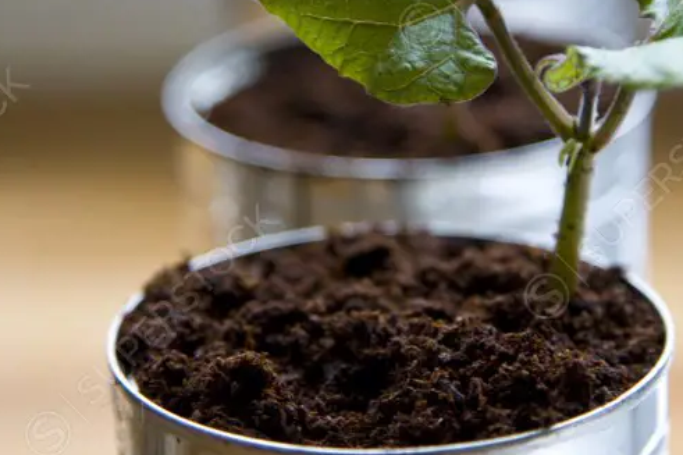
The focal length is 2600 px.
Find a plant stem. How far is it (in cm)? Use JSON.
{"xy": [577, 194], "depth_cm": 34.6}
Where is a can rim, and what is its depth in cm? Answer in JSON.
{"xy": [372, 454], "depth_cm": 30.7}
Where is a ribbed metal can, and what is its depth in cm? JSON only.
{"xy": [386, 185], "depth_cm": 45.5}
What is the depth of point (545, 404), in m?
0.329
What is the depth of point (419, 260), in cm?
38.1
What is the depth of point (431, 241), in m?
0.385
